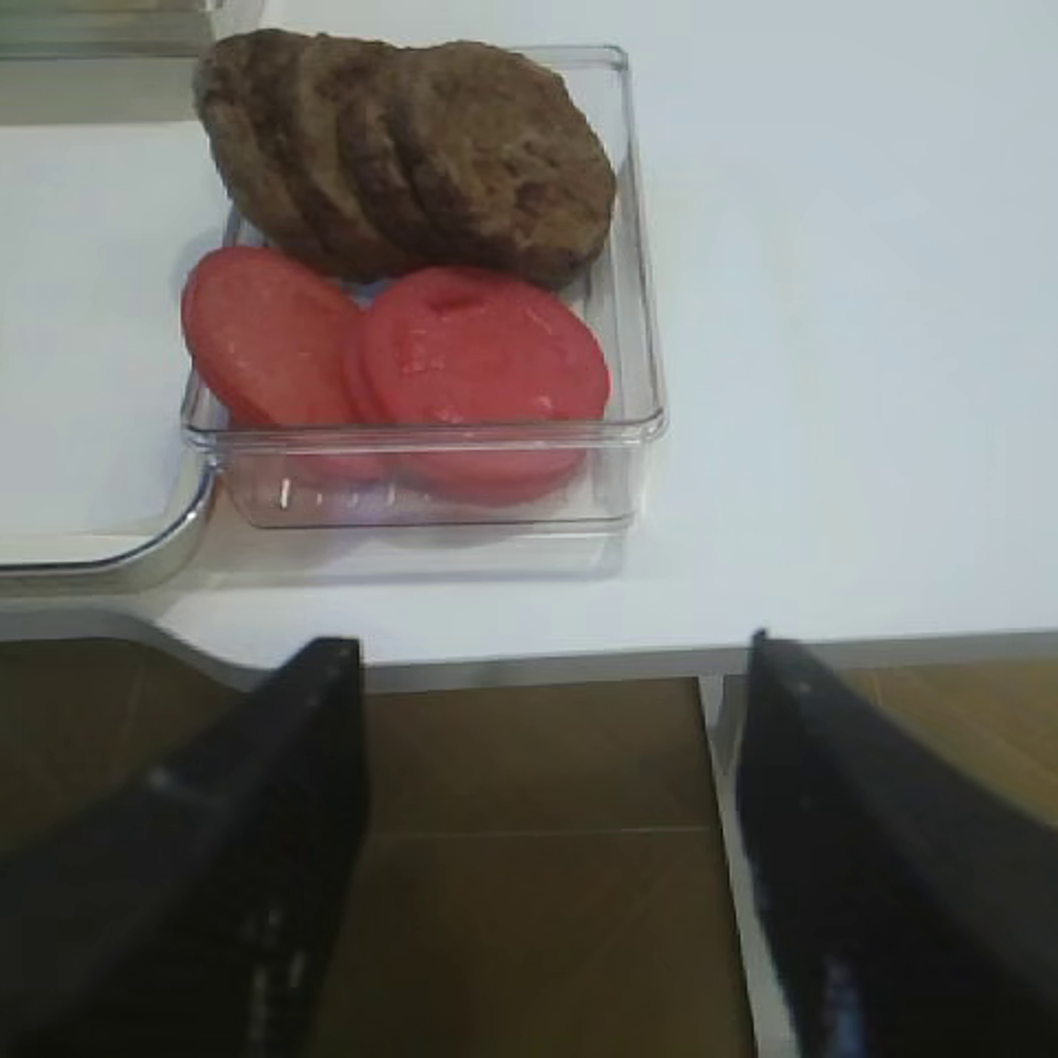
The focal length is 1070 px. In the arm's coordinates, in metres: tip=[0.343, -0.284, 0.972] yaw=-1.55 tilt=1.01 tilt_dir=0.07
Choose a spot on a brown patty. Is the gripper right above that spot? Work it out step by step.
Brown patty: at (510, 170)
Going straight down, the gripper lands at: (608, 1008)
Gap right in the picture ~ -0.023 m
Gap up in the picture ~ 0.252 m
Picture right, in the arm's axes = (cos(yaw), sin(yaw)) = (cos(-1.55), sin(-1.55)) = (0.021, -1.000)
Picture up, in the arm's axes = (-sin(yaw), cos(yaw)) = (1.000, 0.021)
Move = gap right * picture right + gap up * picture up = -0.023 * (0.021, -1.000) + 0.252 * (1.000, 0.021) = (0.252, 0.028) m
Target = tip + move = (0.343, -0.284) + (0.252, 0.028) = (0.595, -0.256) m
Distance to move = sqrt(0.252**2 + 0.028**2) = 0.254 m
Lined up (within 0.02 m)? 0.254 >= 0.02, so no
